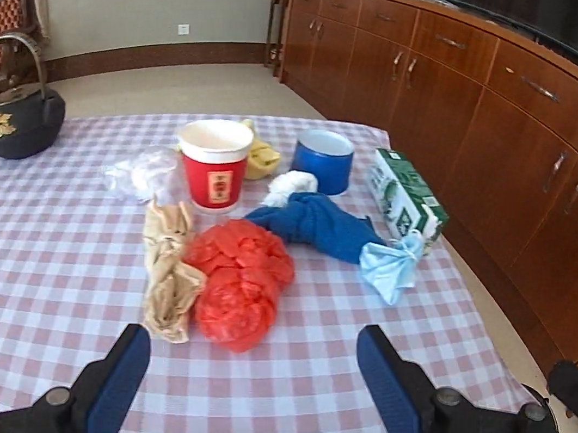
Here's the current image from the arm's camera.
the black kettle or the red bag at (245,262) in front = The red bag.
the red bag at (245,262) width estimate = 76 mm.
